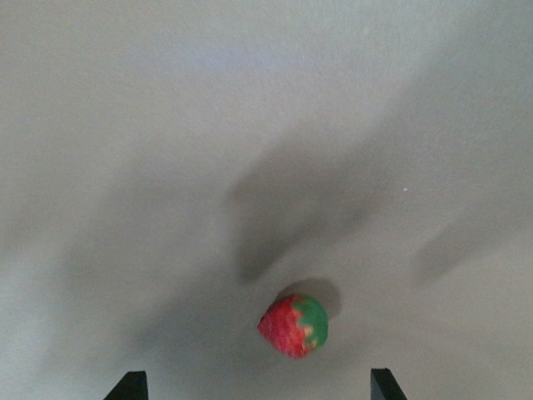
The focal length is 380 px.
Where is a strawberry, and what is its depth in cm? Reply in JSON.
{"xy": [294, 325], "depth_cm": 19.3}
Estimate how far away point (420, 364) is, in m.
0.223
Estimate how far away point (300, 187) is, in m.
0.185
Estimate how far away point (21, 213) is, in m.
0.198
